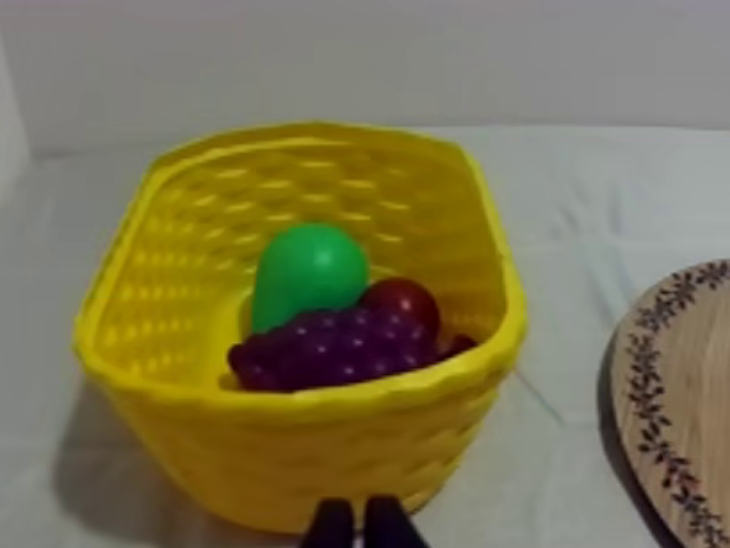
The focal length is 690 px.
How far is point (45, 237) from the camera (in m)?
0.55
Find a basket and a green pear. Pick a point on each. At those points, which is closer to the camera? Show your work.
Basket: at (294, 445), depth ≈ 25.5 cm
Green pear: at (310, 269), depth ≈ 38.2 cm
Comparison: 25.5 < 38.2
Closer to the camera: basket
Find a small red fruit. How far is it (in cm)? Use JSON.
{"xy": [403, 303], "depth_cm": 36.9}
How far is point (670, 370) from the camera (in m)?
0.36
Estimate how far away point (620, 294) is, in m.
0.43
